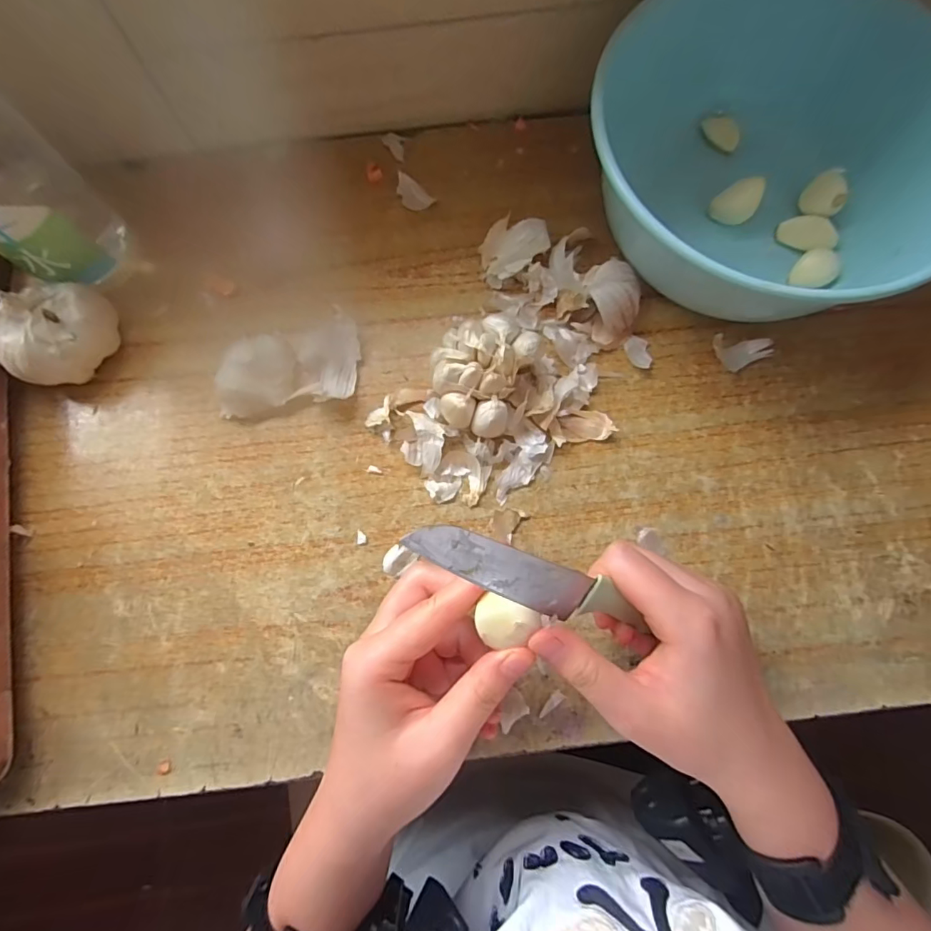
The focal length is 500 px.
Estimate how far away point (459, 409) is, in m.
0.268
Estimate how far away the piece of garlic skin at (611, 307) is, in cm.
29.2
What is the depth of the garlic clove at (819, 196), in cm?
28.9
